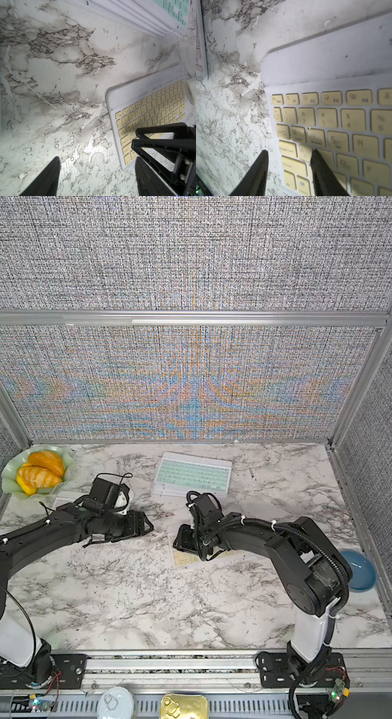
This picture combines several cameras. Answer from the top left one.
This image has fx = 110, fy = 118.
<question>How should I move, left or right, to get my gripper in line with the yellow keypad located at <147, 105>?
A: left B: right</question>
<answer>B</answer>
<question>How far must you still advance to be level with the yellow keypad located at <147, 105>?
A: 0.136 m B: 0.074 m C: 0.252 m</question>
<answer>A</answer>
